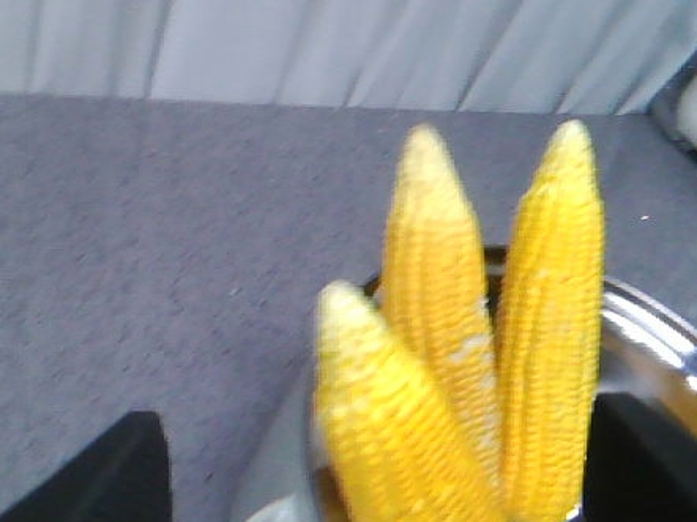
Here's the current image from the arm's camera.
the corn located at <428, 519> left/right of gripper = Right.
fingers to the corn located at <428, 519> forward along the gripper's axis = 98mm.
